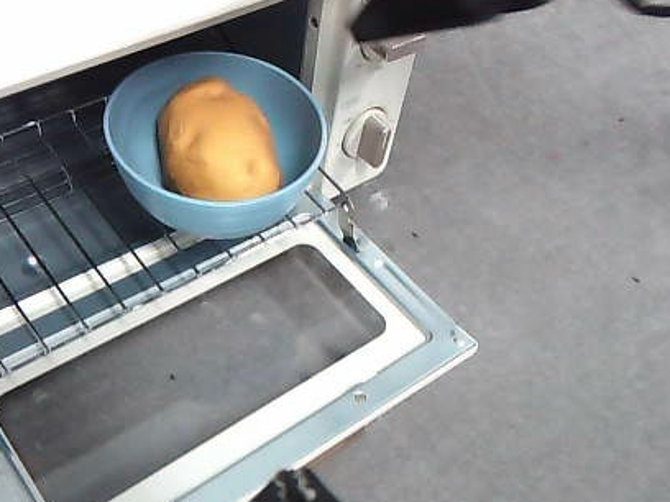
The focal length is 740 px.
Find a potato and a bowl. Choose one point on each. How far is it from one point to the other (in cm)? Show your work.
Potato: pixel (219, 136), depth: about 39.3 cm
Bowl: pixel (127, 132), depth: about 41.4 cm
Difference in the image plane: about 5.4 cm
Depth difference = 41.4 - 39.3 = 2.1 cm
Straight-line distance = sqrt(difference in the image plane^2 + depth difference^2) = sqrt(5.4^2 + 2.1^2) = 5.8 cm
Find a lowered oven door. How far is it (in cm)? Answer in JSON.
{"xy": [186, 394], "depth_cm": 46.6}
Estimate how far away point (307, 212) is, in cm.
51.0
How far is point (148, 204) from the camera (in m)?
0.397
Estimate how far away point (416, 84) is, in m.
0.659
